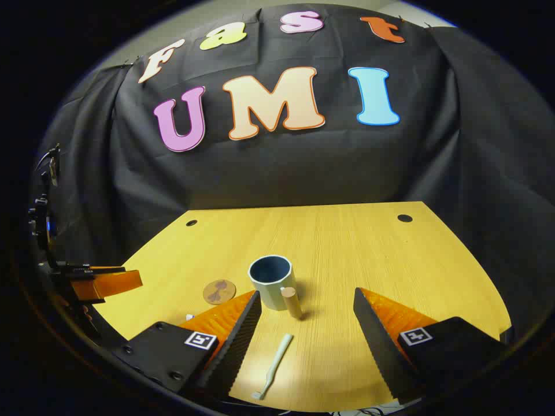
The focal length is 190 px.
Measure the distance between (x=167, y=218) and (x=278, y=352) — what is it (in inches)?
37.56

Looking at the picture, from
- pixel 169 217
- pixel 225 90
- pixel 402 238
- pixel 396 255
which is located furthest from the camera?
pixel 169 217

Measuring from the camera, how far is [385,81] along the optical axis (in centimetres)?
47.4

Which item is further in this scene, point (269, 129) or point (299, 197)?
point (299, 197)

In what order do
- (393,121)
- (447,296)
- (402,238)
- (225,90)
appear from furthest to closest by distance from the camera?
1. (225,90)
2. (393,121)
3. (402,238)
4. (447,296)

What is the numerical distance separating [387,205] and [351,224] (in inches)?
8.07

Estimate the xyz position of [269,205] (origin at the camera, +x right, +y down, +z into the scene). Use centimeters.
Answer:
(-3.8, -1.3, 82.2)

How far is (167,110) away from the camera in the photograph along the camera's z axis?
64.7 cm

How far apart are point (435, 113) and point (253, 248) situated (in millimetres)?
918

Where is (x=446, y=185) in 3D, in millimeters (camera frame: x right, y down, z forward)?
(707, -119, 541)

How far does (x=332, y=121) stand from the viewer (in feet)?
2.016

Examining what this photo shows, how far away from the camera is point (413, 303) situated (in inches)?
8.96

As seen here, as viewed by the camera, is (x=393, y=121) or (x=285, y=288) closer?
(x=285, y=288)

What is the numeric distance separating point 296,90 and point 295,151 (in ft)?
0.954

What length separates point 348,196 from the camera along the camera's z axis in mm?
720

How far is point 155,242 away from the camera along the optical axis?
25.51 inches

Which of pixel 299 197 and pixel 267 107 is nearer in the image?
pixel 267 107

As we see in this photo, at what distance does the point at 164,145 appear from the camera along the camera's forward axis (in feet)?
2.460

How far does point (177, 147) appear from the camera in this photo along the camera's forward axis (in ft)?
2.442

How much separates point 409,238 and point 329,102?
612mm

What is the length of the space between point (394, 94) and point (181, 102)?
904 mm

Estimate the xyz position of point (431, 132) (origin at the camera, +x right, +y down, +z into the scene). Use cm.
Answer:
(60.8, -36.9, 49.8)

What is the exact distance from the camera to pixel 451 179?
0.521m
